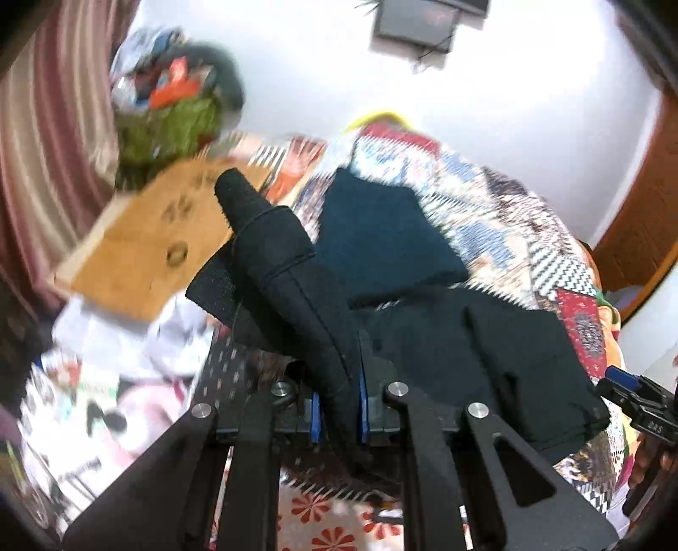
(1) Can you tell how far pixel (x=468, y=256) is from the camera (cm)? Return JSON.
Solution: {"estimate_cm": 37.5}
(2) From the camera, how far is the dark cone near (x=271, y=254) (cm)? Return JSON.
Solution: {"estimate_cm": 7.4}
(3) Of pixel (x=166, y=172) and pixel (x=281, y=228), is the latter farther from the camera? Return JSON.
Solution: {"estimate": false}
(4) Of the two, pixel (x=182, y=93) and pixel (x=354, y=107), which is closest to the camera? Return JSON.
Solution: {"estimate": "pixel (x=182, y=93)"}
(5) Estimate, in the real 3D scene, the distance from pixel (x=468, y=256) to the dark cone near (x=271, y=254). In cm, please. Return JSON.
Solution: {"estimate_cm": 37.5}
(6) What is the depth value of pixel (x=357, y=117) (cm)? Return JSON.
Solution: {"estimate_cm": 129.0}
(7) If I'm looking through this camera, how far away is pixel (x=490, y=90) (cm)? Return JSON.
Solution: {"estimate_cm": 102.3}
